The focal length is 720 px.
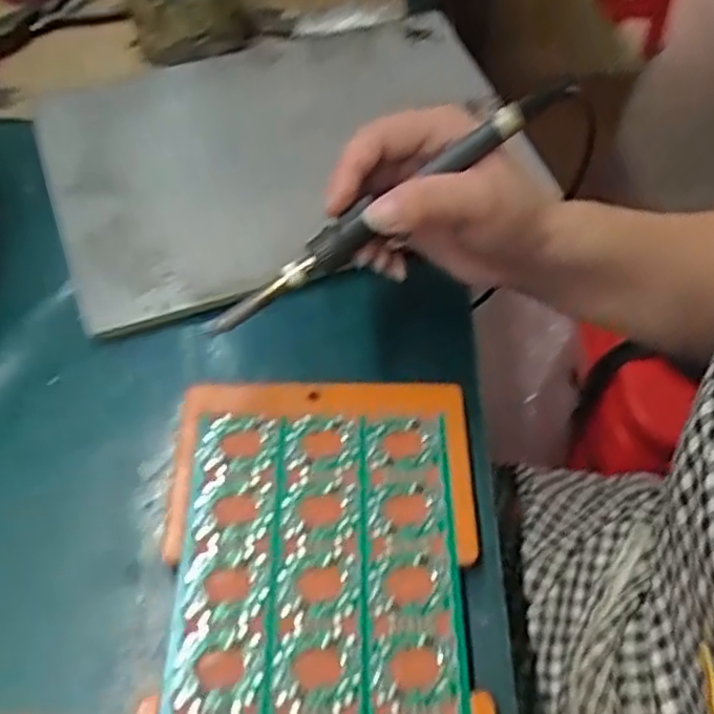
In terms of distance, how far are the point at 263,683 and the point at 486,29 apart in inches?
27.13

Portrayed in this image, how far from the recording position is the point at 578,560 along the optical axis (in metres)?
0.421

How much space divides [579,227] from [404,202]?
0.111m

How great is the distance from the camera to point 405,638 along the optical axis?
0.974 ft

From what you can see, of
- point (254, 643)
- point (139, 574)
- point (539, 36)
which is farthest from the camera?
point (539, 36)

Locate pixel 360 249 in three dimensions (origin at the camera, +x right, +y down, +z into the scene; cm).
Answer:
(0.2, -5.1, 34.3)

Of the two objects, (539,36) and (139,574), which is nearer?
(139,574)

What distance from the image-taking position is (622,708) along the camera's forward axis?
32.6 centimetres

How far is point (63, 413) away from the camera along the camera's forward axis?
0.376 metres

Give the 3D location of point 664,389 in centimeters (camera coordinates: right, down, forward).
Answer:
(31.4, 3.3, 73.6)

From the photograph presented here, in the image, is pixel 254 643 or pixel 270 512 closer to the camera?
pixel 254 643

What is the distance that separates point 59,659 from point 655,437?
24.23 inches

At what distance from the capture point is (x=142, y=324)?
40.6 centimetres

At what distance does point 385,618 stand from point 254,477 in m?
0.089

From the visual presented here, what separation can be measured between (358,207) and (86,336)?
0.174 metres

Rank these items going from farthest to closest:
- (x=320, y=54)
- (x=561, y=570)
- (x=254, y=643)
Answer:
(x=320, y=54)
(x=561, y=570)
(x=254, y=643)

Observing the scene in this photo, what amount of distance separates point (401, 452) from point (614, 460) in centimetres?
50.0

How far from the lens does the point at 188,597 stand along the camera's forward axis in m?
0.305

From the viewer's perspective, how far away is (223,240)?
44.0 cm

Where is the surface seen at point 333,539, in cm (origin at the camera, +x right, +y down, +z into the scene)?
(-1.1, 8.1, 32.1)

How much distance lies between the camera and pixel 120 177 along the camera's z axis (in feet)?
1.436

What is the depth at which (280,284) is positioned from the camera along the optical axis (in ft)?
1.112
